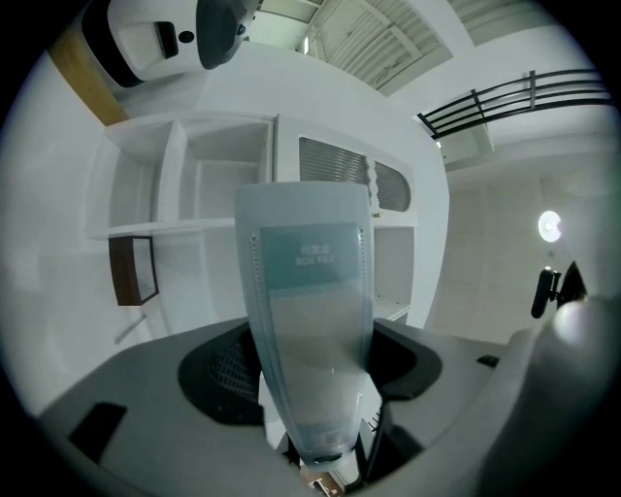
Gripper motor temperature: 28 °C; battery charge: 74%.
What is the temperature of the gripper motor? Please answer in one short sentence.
The gripper motor temperature is 28 °C.
From this vantage point, how far off is the label at <312, 255>? Roughly is fine.
78 millimeters
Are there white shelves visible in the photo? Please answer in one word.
Yes
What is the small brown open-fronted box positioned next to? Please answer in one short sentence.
The small brown box is next to the white shelving unit.
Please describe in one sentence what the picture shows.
The picture shows a fisheye view of a gripper holding a pale, translucent blue-green box file in front of white shelving in a white-walled room.
which one is more distant the surface at <303, 306> or the surface at <412, 244>
The surface at <412, 244>
